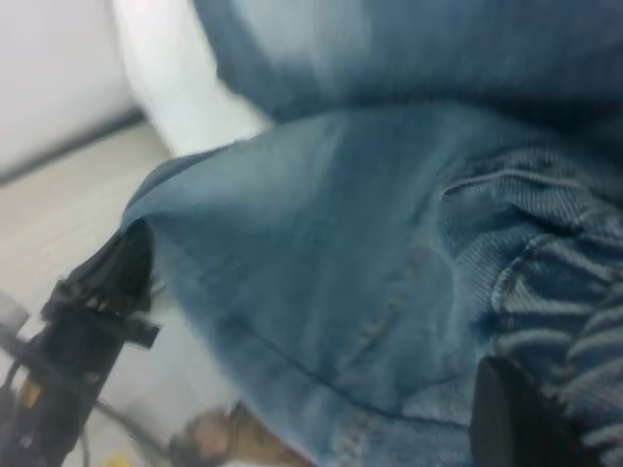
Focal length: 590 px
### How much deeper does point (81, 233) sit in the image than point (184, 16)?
About 20.9 in.

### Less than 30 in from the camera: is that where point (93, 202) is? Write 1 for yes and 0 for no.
0

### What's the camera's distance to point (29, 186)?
About 41.9 in.

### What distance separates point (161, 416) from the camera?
About 116.1 in.

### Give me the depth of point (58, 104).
About 38.7 in.

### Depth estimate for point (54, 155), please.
About 43.7 in.

